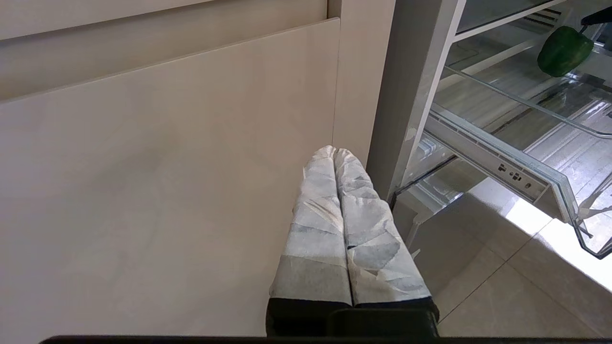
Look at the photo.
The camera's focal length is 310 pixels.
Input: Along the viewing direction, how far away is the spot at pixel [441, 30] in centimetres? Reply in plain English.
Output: Roughly 34.2 centimeters from the viewpoint.
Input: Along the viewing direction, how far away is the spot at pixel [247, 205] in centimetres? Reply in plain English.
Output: Roughly 35.0 centimeters from the viewpoint.
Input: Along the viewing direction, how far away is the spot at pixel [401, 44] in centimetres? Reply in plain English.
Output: Roughly 36.4 centimeters from the viewpoint.
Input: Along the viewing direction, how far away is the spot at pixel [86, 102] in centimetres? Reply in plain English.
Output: Roughly 20.5 centimeters from the viewpoint.
